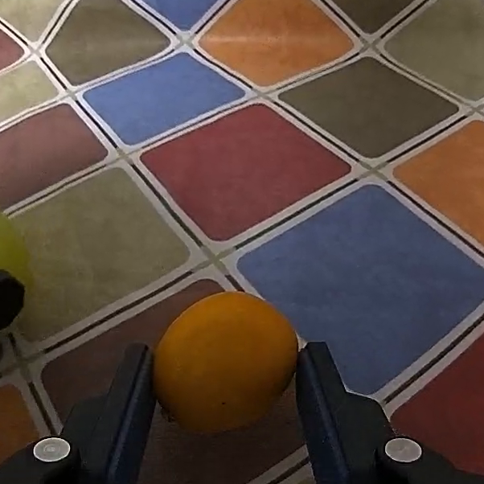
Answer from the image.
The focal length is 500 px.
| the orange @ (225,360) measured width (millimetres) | 30 |
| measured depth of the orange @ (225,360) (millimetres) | 104 |
